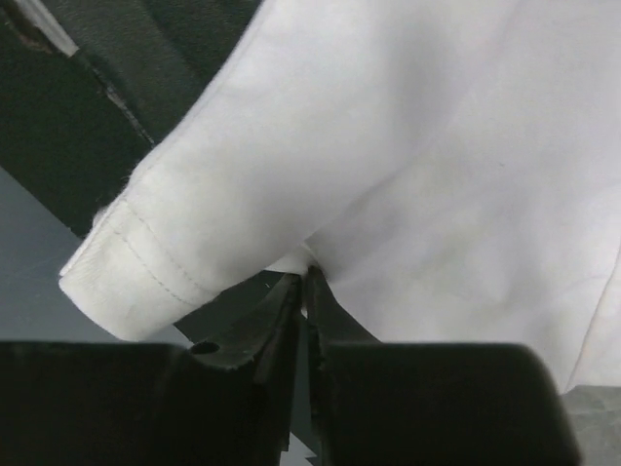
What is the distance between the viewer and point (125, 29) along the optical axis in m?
0.109

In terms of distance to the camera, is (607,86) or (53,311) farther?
(53,311)

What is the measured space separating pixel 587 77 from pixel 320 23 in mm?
79

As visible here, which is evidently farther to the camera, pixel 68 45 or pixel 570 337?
pixel 570 337

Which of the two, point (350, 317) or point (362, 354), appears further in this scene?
point (350, 317)

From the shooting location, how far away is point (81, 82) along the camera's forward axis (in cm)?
11.9

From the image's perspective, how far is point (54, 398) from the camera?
3.1 centimetres

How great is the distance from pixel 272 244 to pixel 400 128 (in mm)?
55

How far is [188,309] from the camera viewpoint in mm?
127

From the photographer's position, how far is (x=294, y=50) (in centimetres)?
9.7

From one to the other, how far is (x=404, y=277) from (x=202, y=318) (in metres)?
0.093

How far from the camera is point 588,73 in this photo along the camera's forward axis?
0.107 metres

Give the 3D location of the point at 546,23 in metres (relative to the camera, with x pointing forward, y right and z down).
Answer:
(0.101, 0.063, -0.056)

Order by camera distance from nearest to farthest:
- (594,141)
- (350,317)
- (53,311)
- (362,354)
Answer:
1. (362,354)
2. (350,317)
3. (594,141)
4. (53,311)

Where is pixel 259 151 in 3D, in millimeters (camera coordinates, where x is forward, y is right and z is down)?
(111, -15, -23)

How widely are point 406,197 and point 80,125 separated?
11.2cm

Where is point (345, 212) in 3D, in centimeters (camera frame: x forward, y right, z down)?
(13.5, 1.2, -0.7)

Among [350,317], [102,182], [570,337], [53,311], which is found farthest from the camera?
[53,311]

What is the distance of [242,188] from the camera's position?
0.115 metres

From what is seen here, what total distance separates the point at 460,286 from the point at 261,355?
0.358ft

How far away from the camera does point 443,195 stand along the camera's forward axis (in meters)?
0.131

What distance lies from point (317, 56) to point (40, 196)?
11.9 centimetres

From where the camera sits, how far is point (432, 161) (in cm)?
12.4
